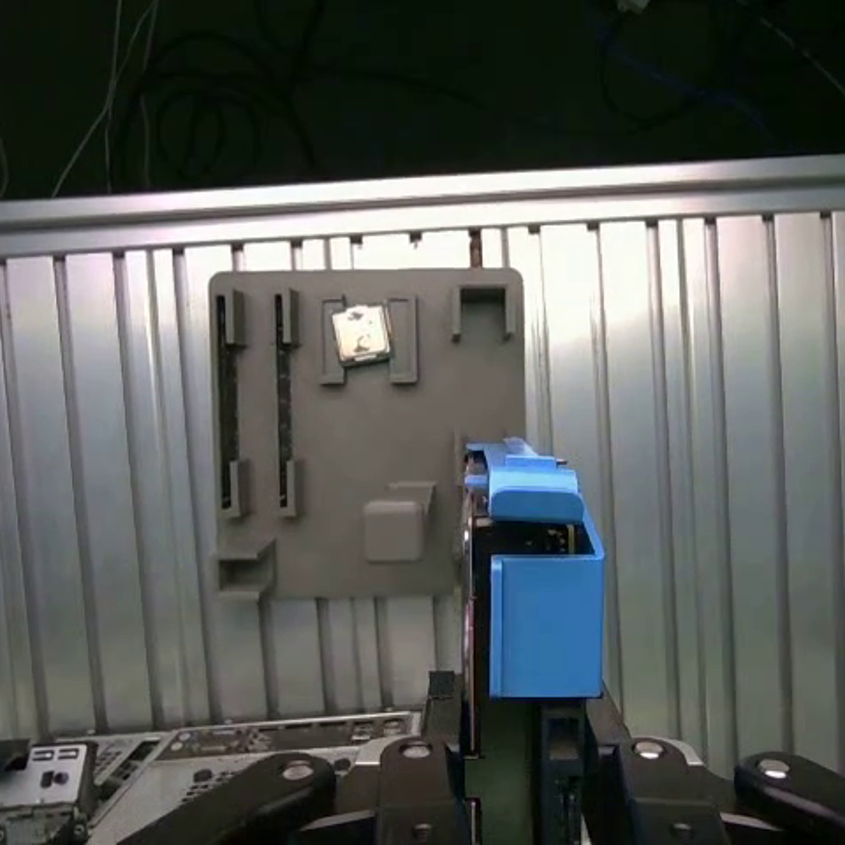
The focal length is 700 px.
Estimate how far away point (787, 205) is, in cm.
46.8
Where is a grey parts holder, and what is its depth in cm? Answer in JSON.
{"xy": [338, 449], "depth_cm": 46.3}
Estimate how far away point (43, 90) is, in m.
1.277
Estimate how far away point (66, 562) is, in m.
0.472
